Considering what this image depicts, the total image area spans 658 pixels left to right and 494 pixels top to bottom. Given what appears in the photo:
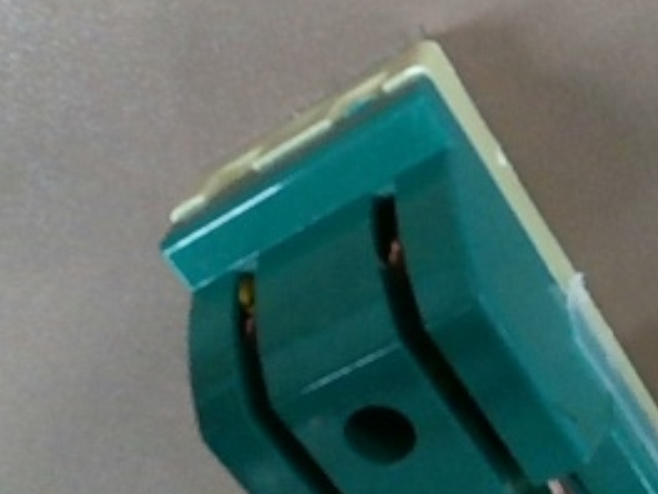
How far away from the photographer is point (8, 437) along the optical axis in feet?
0.596

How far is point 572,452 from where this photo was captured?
11.2 cm

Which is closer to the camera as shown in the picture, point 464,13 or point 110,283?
point 464,13

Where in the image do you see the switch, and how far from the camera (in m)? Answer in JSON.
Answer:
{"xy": [392, 368], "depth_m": 0.109}

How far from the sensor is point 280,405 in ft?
0.376

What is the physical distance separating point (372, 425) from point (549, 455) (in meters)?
0.022

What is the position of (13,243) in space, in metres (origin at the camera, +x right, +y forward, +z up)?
(-0.051, 0.164, 0.000)

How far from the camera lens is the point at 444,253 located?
11.0 cm

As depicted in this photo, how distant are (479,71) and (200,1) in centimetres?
4.1

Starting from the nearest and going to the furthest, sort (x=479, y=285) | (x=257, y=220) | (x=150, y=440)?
1. (x=479, y=285)
2. (x=257, y=220)
3. (x=150, y=440)

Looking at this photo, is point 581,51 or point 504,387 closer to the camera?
point 504,387

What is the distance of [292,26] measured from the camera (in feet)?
0.463

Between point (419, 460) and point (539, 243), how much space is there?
1.61 inches

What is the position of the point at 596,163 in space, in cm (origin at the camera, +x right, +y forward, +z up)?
(4.0, 14.2, 1.3)

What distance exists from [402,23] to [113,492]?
103 mm

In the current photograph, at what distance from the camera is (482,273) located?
109 mm

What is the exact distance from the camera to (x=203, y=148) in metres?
0.151

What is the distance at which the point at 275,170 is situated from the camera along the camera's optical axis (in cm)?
13.0
